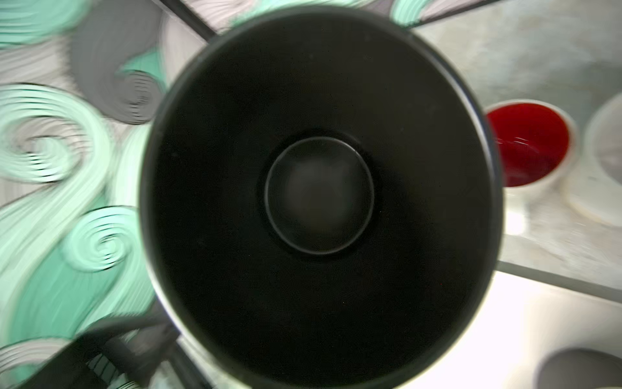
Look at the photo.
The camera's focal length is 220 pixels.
Looking at point [407, 347] and point [464, 64], what sits nearer the lens is point [407, 347].
Of point [474, 376] and point [90, 158], the camera is closer to point [474, 376].
Comparing point [512, 255] and point [62, 57], the smaller distance from the camera belongs to point [512, 255].
The distance from the camera to point [124, 36] is 473 mm.
